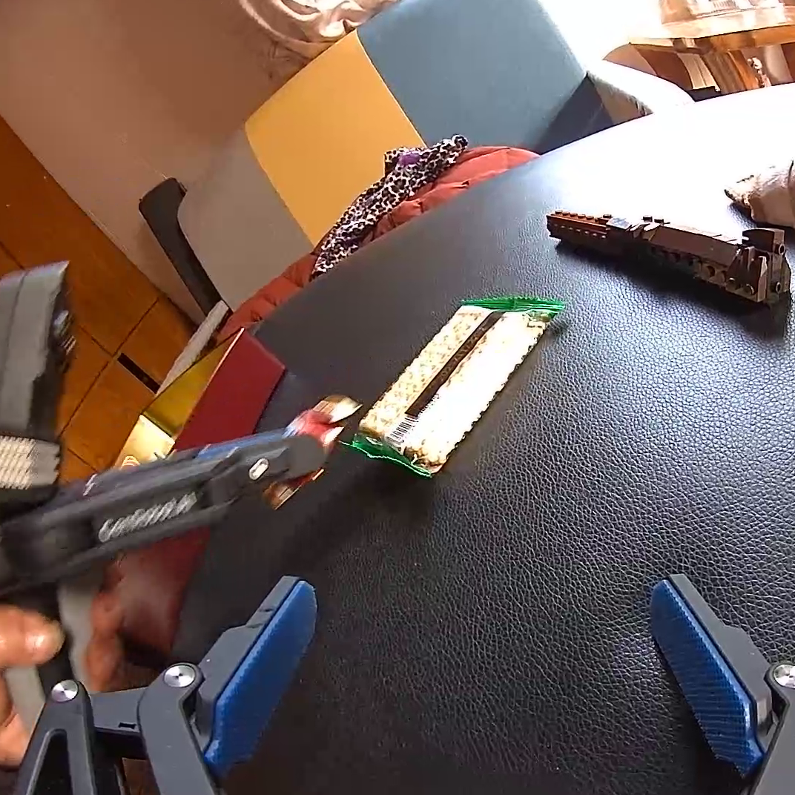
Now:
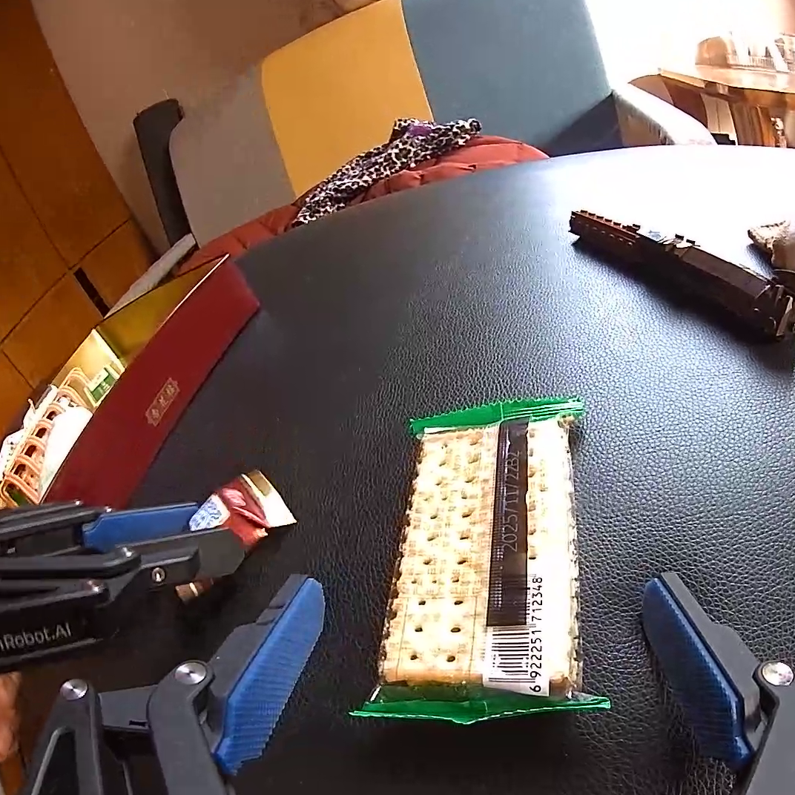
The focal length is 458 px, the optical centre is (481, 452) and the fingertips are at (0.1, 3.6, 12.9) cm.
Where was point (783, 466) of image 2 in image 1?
[776, 445]
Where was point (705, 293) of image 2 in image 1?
[684, 271]
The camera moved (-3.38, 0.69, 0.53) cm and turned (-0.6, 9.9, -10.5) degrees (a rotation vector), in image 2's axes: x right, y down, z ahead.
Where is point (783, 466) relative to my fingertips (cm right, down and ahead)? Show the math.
In image 1: (776, 445)
Lens distortion: too large to triangulate
Estimated depth ≈ 13.2 cm
Right of the camera ≈ 10.4 cm
Down from the camera ≈ 0.5 cm
Offset = (right, down, depth) - fingertips = (10.4, 0.5, 13.2) - (0.1, 3.6, 12.9) = (10.3, -3.1, 0.3) cm
Between the fingers? no
